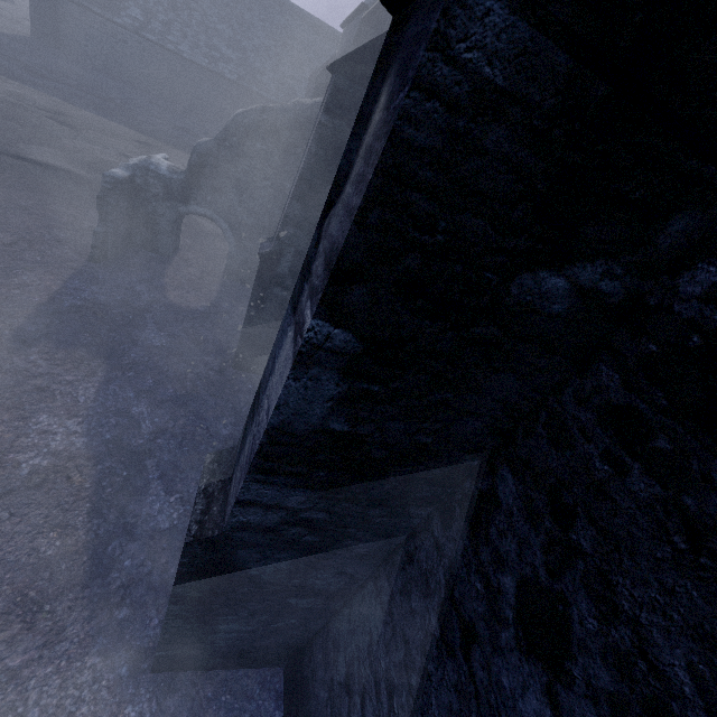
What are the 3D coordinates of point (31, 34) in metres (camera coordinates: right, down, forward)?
(-20.20, -20.06, 22.17)

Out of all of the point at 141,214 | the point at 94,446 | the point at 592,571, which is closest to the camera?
the point at 592,571

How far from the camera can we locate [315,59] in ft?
91.5

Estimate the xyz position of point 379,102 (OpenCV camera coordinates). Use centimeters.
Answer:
(6, -77, 108)

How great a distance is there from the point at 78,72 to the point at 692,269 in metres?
30.1

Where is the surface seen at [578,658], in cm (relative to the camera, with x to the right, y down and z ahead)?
(73, 99, 119)

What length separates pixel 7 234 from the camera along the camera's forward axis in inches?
271

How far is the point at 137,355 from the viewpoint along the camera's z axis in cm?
588

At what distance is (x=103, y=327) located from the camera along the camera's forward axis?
6.06m

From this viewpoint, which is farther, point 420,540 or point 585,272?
point 420,540

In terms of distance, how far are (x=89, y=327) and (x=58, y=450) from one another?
2492 mm

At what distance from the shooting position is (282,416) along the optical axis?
1.45 m

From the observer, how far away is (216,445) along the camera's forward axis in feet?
17.0

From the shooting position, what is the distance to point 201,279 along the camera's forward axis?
8523 millimetres

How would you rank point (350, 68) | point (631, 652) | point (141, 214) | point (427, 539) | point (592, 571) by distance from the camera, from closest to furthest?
point (631, 652), point (592, 571), point (427, 539), point (350, 68), point (141, 214)

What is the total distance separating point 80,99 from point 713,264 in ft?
76.5

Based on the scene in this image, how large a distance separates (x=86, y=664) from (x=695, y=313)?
472cm

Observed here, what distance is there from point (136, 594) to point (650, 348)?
457 centimetres

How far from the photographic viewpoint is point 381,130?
3.18 feet

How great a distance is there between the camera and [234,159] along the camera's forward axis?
24.9 ft

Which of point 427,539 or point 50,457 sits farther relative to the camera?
point 50,457

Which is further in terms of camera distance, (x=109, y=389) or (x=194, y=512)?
(x=109, y=389)

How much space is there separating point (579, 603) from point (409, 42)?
1802 millimetres
